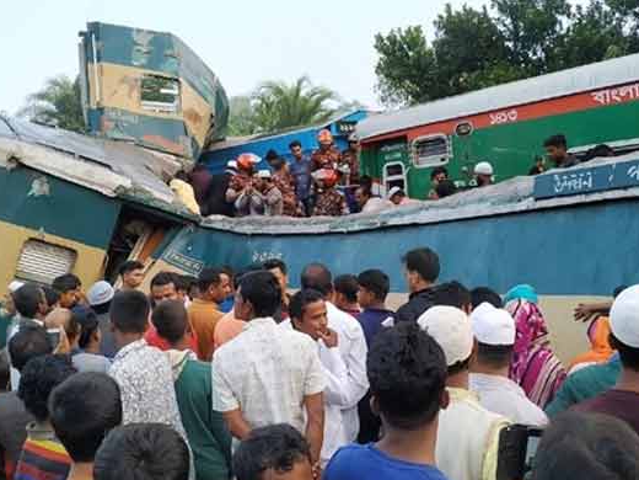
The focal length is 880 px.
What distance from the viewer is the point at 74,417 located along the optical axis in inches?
107

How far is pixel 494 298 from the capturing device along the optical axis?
197 inches

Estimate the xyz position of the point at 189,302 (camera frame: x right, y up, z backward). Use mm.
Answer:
(-955, -458, -6508)

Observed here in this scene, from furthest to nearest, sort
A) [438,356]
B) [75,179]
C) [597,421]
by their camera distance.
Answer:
[75,179]
[438,356]
[597,421]

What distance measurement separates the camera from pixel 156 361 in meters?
3.90

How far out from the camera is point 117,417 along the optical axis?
9.14 ft

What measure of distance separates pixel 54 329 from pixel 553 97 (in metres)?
6.15

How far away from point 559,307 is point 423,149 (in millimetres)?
5270

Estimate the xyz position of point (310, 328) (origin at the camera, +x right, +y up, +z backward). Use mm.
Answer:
(-46, -439, -4400)

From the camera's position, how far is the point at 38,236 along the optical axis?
33.9 ft

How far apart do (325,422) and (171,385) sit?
2.87 ft

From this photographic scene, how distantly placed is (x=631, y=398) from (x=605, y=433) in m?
1.15

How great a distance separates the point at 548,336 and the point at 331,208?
18.1 ft

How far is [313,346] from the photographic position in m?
4.01

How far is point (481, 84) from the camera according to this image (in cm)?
2970

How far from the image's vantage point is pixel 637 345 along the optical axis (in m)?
2.79

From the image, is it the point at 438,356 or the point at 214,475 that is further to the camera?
the point at 214,475

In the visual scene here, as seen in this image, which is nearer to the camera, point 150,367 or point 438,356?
point 438,356

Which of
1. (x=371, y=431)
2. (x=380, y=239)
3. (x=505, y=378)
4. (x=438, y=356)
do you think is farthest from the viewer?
(x=380, y=239)

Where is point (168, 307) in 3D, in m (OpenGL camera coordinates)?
(-0.74, -0.33, -4.32)

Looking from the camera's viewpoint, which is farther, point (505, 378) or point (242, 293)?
point (242, 293)

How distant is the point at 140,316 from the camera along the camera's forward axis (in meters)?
4.26

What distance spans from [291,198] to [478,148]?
2863 millimetres
